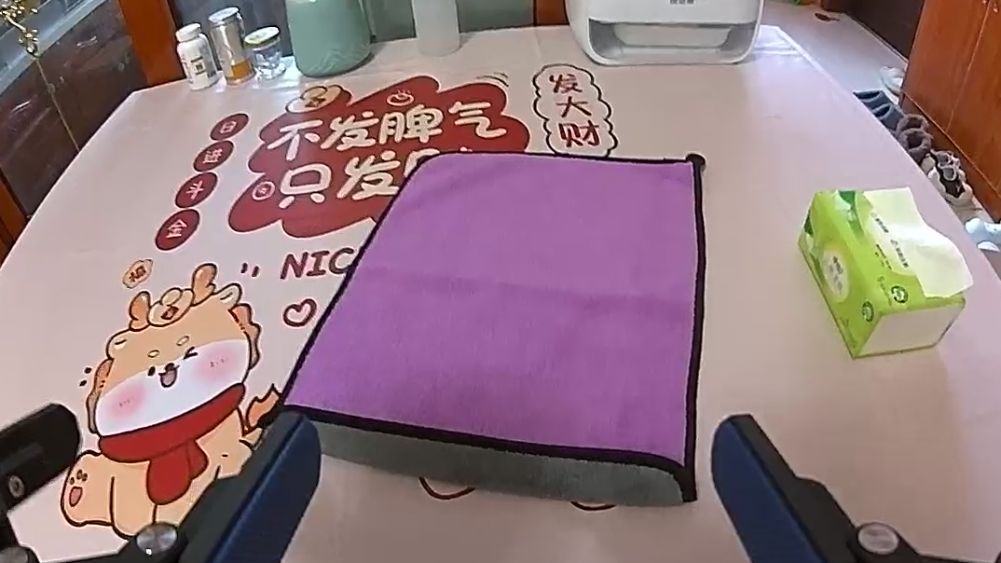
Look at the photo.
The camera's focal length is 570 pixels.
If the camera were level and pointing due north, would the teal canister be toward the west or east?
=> West
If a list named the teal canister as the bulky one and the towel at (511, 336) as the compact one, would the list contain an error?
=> Yes
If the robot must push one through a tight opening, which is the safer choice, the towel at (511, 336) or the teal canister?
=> The teal canister
